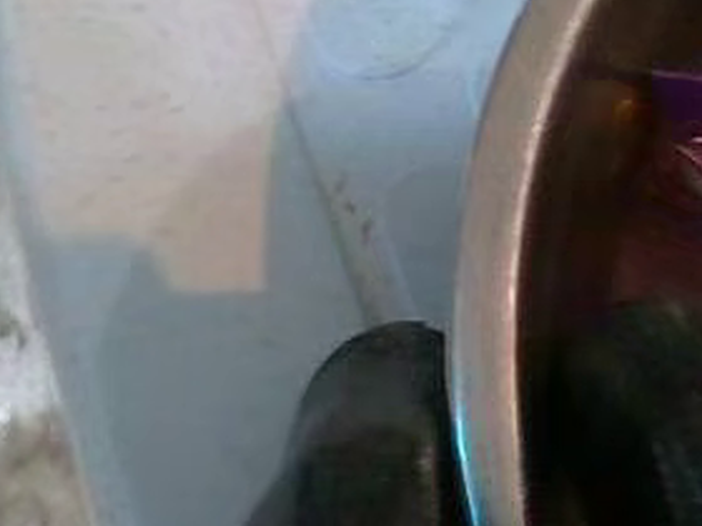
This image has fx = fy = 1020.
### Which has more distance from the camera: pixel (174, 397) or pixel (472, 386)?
pixel (174, 397)

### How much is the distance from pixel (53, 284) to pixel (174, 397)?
0.8 inches

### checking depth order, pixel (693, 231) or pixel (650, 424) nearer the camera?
pixel (650, 424)

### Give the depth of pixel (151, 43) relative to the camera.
5.5 inches

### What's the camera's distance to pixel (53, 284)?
4.8 inches

